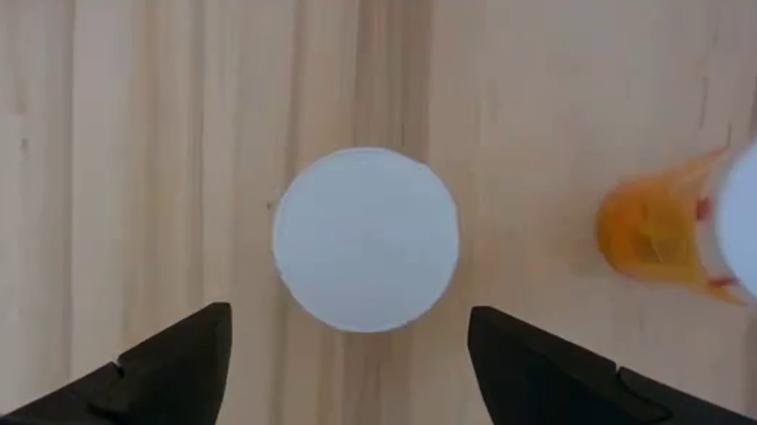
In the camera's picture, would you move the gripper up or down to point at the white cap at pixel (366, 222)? up
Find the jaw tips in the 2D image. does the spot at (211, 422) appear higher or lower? lower
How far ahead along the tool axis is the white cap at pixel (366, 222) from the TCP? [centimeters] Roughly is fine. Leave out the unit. 1
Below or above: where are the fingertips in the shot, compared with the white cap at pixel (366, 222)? below
